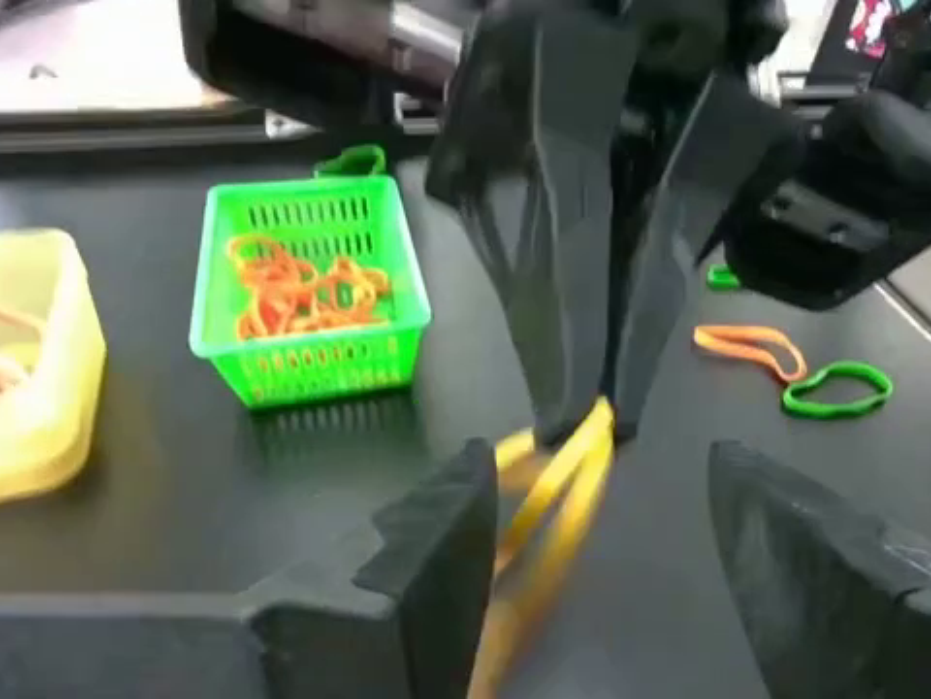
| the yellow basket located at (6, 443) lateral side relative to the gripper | left |
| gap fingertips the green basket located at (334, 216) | 364 millimetres |
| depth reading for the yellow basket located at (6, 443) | 265 millimetres |
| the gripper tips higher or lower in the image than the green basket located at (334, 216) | lower |
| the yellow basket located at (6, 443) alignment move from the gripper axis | left by 242 millimetres and down by 70 millimetres |
